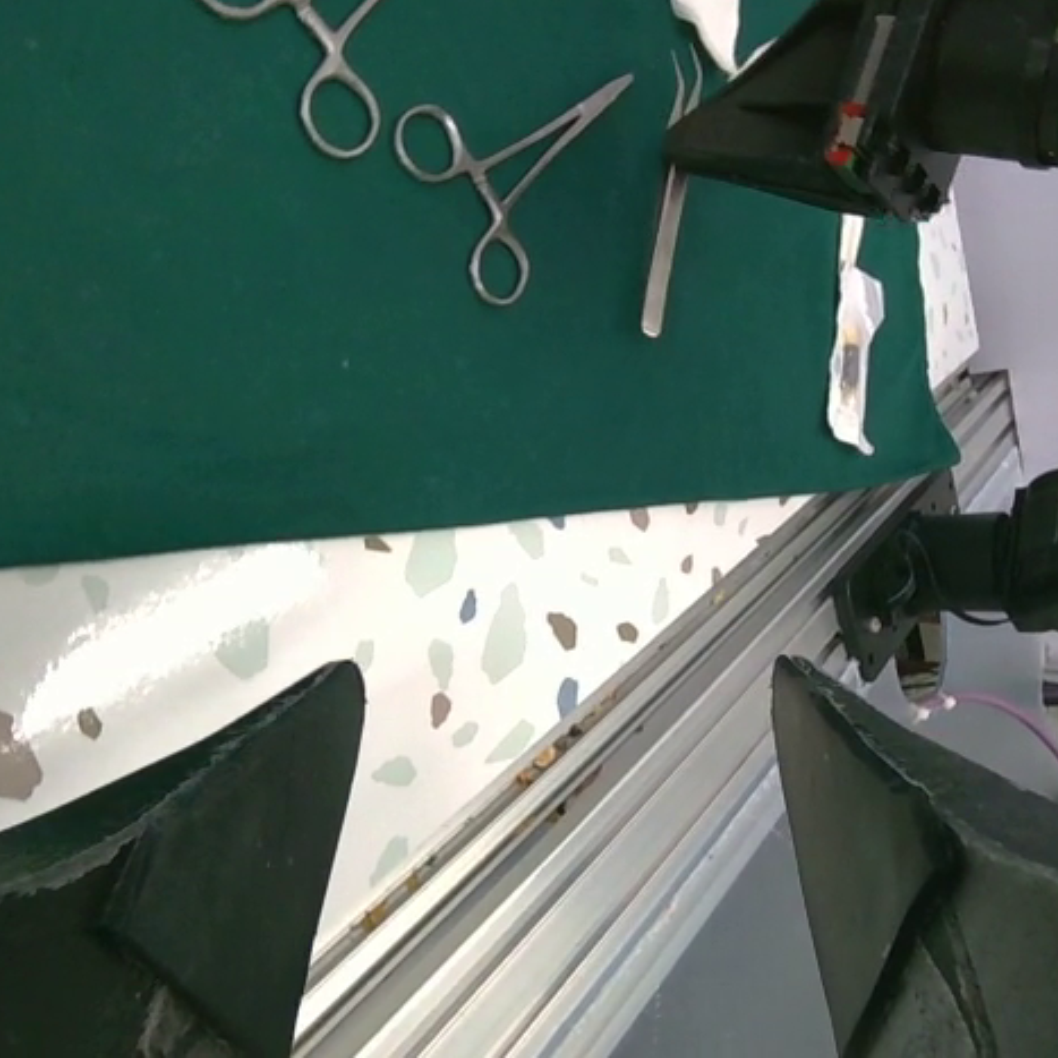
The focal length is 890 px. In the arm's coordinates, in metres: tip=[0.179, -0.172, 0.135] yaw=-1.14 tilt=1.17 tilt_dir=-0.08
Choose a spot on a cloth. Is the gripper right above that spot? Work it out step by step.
Cloth: pixel (173, 331)
Going straight down, the gripper lands at: (215, 642)
Gap right in the picture ≈ -0.015 m
Gap up in the picture ≈ 0.080 m
Picture right, in the arm's axes = (cos(yaw), sin(yaw)) = (cos(-1.14), sin(-1.14)) = (0.418, -0.909)
Picture up, in the arm's axes = (-sin(yaw), cos(yaw)) = (0.909, 0.418)
Move = gap right * picture right + gap up * picture up = -0.015 * (0.418, -0.909) + 0.080 * (0.909, 0.418) = (0.066, 0.047) m
New position = tip + move = (0.179, -0.172) + (0.066, 0.047) = (0.245, -0.125) m
Length of the move = sqrt(0.066^2 + 0.047^2) = 0.081 m
Lined up (within 0.02 m)? 0.081 >= 0.02, so no
